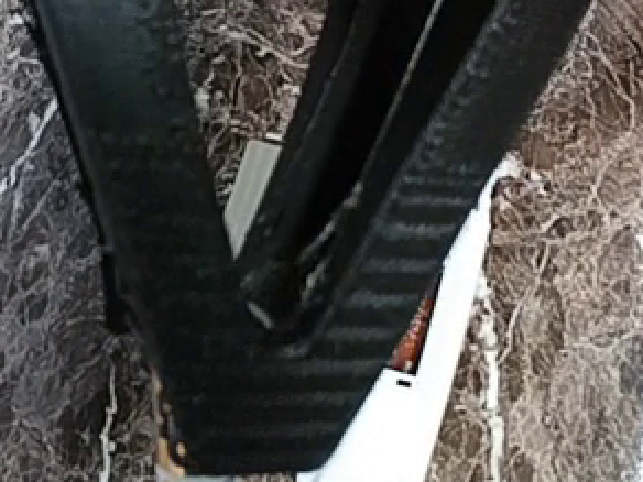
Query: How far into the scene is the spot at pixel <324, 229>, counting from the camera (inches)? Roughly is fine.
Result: 4 inches.
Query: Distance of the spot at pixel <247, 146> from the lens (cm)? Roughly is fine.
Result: 35 centimetres.
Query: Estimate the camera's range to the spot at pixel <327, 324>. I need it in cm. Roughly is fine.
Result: 7 centimetres.
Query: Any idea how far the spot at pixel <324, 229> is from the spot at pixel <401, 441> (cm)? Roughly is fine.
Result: 21 centimetres.
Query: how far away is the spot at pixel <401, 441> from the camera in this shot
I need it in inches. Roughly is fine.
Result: 11 inches.
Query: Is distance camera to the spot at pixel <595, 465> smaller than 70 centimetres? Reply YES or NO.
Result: YES.
